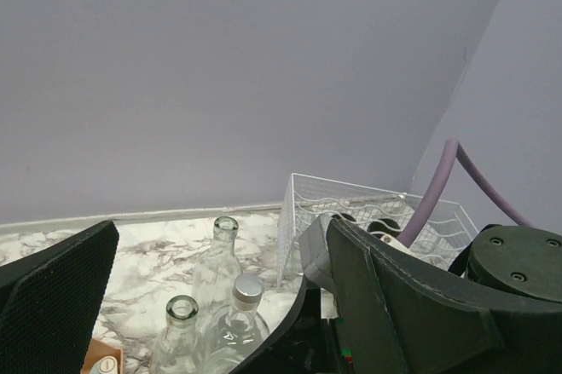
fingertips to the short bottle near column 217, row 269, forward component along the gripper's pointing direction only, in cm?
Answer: Close to 13.1 centimetres.
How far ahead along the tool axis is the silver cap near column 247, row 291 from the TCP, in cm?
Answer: Around 8.2 centimetres forward.
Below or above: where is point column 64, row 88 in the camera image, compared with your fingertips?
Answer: Point column 64, row 88 appears above the fingertips in the camera image.
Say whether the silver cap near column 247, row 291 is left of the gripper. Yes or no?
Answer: no
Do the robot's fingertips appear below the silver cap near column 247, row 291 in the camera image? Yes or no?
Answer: No.
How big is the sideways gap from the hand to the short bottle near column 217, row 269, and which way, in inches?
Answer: Approximately 0.8 inches to the left.
